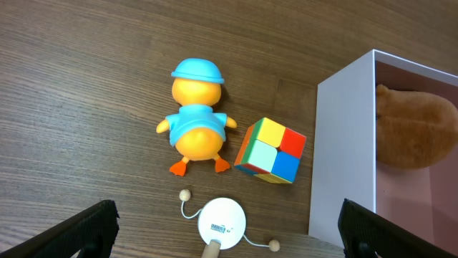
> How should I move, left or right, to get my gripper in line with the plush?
right
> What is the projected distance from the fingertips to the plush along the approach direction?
164 millimeters
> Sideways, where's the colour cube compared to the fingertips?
37 millimeters to the right
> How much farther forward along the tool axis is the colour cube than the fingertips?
114 millimeters
